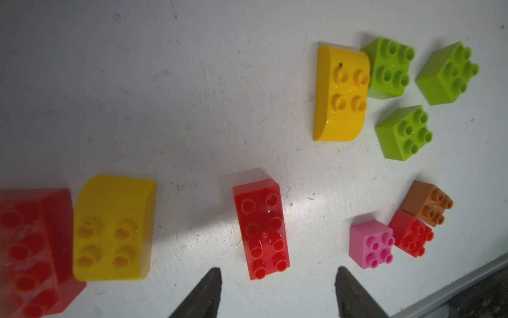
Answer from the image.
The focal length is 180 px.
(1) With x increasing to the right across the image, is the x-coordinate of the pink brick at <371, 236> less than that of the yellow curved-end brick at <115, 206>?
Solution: No.
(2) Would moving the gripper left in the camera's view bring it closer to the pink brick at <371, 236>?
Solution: No.
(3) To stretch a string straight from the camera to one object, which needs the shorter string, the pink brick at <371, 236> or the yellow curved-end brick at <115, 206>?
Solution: The yellow curved-end brick.
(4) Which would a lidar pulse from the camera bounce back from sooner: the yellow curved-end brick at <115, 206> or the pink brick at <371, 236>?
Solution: The yellow curved-end brick.
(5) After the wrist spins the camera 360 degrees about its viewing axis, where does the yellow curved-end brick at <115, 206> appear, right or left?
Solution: Left.
